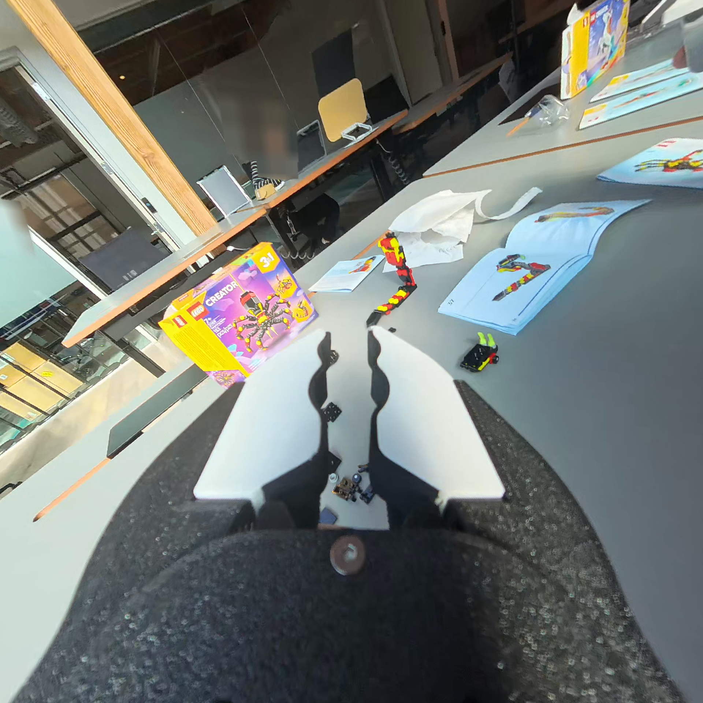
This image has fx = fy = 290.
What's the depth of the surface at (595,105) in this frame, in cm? Around 62.7 cm.
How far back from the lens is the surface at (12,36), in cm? Around 231.4 cm.
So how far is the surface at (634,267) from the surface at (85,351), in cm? Around 494.3 cm.
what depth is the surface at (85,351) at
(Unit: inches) Around 144.8 in.
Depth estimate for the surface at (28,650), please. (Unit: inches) Around 11.0 in.
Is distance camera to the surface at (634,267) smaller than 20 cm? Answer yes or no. No.
